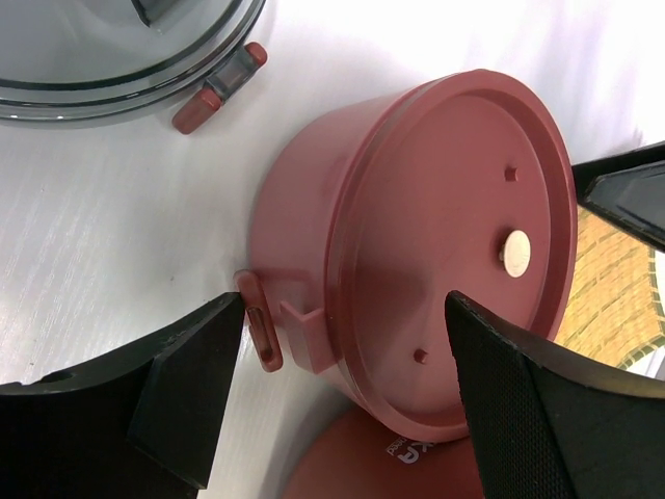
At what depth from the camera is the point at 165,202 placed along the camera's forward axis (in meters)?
0.16

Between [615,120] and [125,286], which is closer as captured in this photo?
[125,286]

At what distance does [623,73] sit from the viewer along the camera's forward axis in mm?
356

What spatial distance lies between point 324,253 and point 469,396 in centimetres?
6.1

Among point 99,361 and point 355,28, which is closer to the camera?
point 99,361

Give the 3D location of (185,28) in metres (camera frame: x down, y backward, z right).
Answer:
(-0.065, -0.119, -0.045)

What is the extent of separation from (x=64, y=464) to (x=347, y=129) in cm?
11.7

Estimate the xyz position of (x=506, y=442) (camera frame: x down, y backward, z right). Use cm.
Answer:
(4.4, -9.3, 3.9)

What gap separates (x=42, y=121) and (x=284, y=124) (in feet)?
0.31

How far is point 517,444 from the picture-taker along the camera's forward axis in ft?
0.28

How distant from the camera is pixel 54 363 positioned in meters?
0.14

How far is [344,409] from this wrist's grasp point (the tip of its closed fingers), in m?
0.10

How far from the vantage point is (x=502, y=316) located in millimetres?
185

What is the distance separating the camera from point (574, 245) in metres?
0.20

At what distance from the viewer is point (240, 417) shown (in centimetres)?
18.5

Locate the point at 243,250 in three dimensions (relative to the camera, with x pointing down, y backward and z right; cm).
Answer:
(0.0, -17.7, -4.1)

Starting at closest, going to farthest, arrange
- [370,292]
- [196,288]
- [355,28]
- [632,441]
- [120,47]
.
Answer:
[632,441] → [120,47] → [370,292] → [196,288] → [355,28]

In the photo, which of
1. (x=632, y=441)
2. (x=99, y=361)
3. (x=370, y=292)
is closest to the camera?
(x=632, y=441)

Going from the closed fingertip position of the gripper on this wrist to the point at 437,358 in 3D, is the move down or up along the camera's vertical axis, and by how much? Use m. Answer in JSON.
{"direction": "down", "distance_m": 0.025}

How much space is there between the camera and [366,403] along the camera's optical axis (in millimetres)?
138

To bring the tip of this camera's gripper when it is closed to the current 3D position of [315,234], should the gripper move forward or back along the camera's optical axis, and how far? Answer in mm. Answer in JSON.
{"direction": "back", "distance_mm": 19}

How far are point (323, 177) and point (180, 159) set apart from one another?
2.47 inches

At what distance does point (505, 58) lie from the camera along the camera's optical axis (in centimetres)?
26.2

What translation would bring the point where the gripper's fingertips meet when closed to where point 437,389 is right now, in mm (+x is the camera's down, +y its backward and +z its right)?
(38, -17, 40)

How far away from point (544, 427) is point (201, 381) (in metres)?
0.08

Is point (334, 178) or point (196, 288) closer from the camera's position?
point (334, 178)
